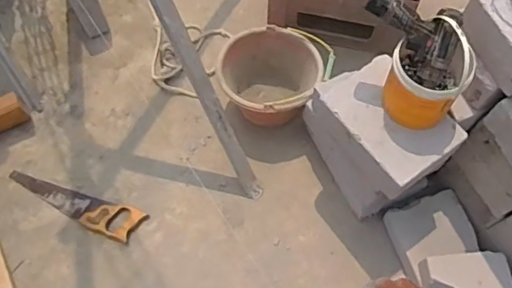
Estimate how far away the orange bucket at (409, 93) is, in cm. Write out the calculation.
Opposite edges: (461, 28), (391, 119)
Real size ~ 23.2 cm
Size in the image = sqrt((461 - 391)**2 + (119 - 28)**2) = 115 px
Focal length ~ 510 px
Depth = focal length * real size / size in the image = 510 * 23.2 / 115 = 102.9 cm
